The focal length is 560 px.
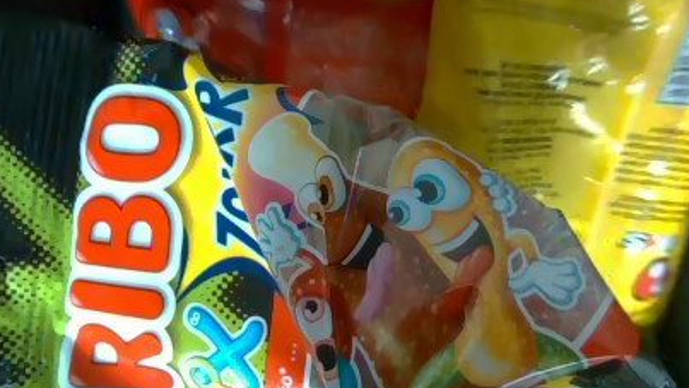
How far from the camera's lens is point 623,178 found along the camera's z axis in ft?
0.46

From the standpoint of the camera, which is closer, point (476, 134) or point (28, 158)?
point (28, 158)

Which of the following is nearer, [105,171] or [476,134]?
[105,171]

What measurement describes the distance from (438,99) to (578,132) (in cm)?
3.5

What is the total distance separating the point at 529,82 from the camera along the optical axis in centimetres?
13.0

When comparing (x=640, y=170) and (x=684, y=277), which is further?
(x=684, y=277)

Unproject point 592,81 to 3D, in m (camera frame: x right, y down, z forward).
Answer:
(0.058, -0.026, 0.130)

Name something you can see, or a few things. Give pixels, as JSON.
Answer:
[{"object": "Haribo candy bag", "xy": [158, 264]}]

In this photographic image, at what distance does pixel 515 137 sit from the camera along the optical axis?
0.14 m

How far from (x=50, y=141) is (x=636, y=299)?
158 millimetres

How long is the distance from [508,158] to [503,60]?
24mm

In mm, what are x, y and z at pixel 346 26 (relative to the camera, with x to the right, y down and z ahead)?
(0, -41, 141)

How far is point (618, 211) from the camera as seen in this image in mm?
144

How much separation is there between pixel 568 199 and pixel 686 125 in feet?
0.11

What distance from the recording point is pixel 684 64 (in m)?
0.13

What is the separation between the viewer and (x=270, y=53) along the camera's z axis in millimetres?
145

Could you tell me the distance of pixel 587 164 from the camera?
0.452 feet

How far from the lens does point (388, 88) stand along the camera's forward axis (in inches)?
5.60
